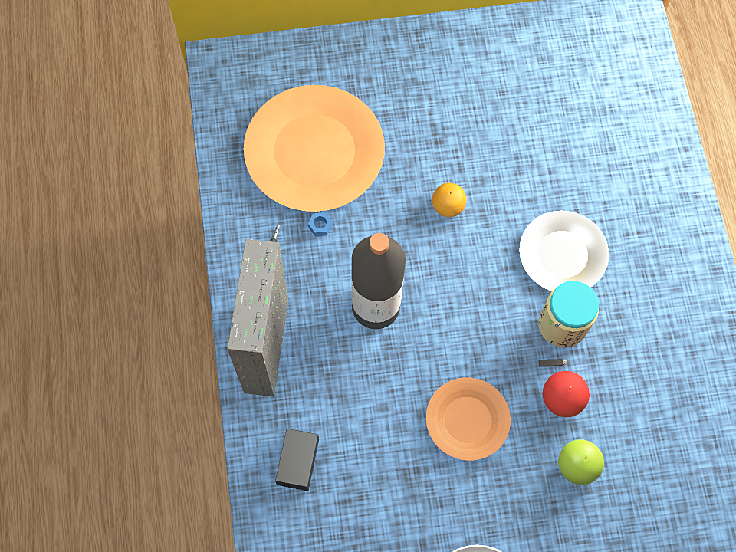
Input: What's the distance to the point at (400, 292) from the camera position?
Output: Around 6.2 feet.
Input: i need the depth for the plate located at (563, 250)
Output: Its depth is about 6.7 feet.
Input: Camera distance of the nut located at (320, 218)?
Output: Roughly 6.7 feet from the viewpoint.
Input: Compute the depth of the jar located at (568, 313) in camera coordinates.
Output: That's 6.2 feet.
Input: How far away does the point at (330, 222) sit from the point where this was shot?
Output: Roughly 6.7 feet.
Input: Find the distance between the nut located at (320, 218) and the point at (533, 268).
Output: They're about 1.3 feet apart.
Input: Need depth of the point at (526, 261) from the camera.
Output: The camera is 6.6 feet from the point at (526, 261).
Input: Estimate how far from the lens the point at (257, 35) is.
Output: Somewhere near 7.2 feet.
